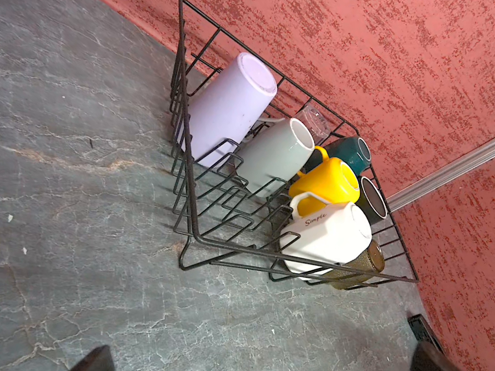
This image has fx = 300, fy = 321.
Prompt: If a crop mistakenly cut the yellow mug at <332, 180> out of the photo, which half was removed, right or left?
Response: right

Prompt: Suppose the yellow mug at <332, 180> stays put and the gripper edges right from the camera's view. Does the gap between them shrink?
Response: yes

Prompt: Suppose the white mug at <335, 230> gets flicked horizontally so it leaves the picture as soon as possible. Does it go left or right?
Response: right

Prompt: With pixel x growing to the right, is the white mug at <335, 230>'s x-coordinate larger or smaller than the gripper's in the camera image?
Response: larger

